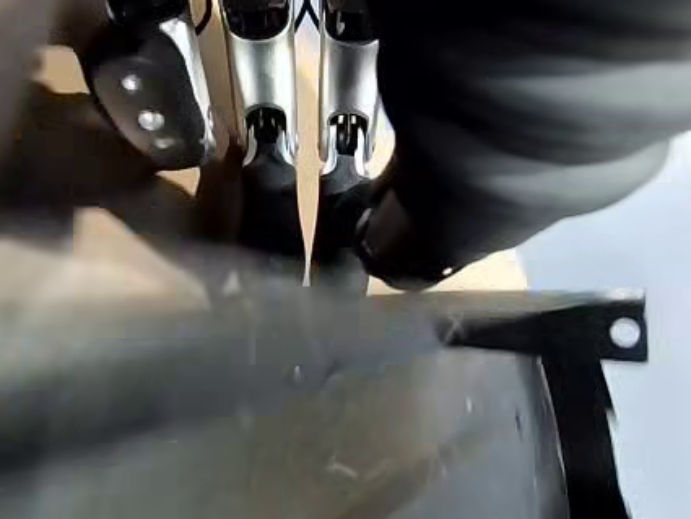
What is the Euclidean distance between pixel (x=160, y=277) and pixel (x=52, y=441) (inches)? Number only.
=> 1.8
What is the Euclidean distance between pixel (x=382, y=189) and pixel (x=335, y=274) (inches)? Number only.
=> 1.9
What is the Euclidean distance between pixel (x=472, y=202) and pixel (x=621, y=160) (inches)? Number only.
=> 0.7
